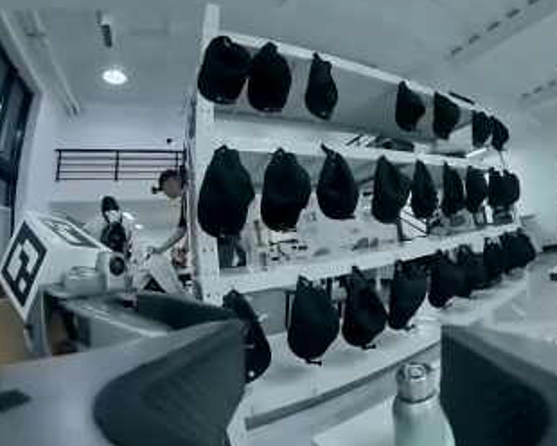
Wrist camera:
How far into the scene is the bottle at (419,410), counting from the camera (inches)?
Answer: 11.5 inches
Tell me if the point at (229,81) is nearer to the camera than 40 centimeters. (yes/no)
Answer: no
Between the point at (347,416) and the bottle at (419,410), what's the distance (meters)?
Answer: 1.245 meters
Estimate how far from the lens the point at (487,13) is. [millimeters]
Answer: 1526 millimeters
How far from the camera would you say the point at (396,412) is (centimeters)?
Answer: 31.4 centimeters
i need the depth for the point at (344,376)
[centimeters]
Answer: 84.2 centimeters
